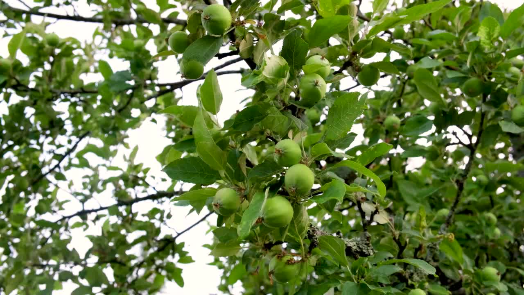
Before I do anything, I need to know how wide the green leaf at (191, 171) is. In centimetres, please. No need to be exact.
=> It measures about 3 cm.
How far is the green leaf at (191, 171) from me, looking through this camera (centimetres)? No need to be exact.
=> 72 cm or so.
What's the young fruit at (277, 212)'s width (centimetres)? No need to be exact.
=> About 3 cm across.
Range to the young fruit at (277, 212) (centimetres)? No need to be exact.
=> About 65 cm.
